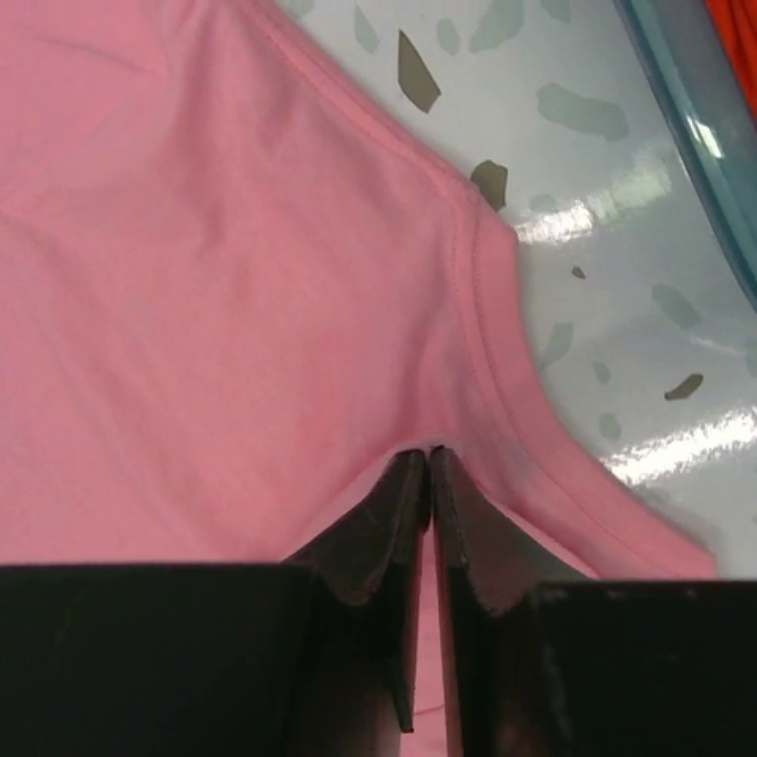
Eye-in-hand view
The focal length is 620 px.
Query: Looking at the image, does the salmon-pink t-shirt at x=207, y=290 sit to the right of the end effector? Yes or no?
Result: No
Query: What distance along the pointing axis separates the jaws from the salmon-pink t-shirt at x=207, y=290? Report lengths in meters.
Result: About 0.092 meters.
